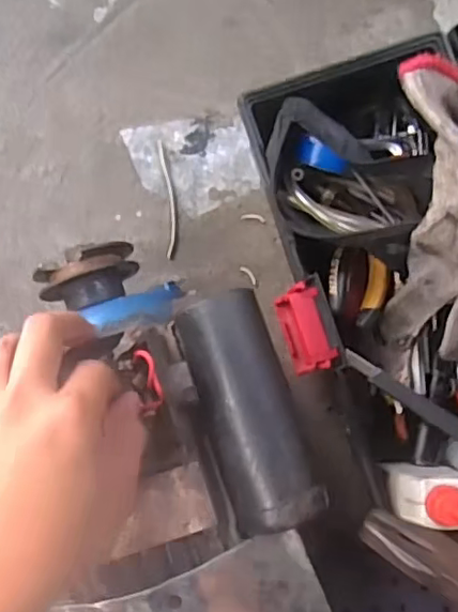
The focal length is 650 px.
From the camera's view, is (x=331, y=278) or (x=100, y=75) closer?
(x=331, y=278)

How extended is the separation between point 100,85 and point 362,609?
0.507 m

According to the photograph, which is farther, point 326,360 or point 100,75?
point 100,75

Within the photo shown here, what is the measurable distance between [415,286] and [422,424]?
0.118 m

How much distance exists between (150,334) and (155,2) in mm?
362

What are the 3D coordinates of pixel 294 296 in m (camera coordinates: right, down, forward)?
(0.049, -0.007, 0.483)

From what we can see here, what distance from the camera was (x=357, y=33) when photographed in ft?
1.996

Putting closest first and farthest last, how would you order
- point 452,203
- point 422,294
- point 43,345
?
point 43,345 < point 452,203 < point 422,294

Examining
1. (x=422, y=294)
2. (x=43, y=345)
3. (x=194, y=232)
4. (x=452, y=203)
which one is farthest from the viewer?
(x=194, y=232)

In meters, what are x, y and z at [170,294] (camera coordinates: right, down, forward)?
(-0.041, -0.008, 0.449)

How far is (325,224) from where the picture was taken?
1.539 feet

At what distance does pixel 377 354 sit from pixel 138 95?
0.321m

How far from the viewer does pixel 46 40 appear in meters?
0.607

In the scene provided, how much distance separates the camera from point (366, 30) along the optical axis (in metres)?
0.609

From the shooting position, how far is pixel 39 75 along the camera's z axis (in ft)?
1.978

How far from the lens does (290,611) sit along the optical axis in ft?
1.314

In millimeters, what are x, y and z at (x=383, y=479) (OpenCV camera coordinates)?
(124, 139, 516)

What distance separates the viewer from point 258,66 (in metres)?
0.604

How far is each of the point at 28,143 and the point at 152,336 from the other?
286mm

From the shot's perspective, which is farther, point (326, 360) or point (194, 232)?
point (194, 232)

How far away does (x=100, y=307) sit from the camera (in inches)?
16.96

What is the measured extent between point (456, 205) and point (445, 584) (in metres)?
0.244

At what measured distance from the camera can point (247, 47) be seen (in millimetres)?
606
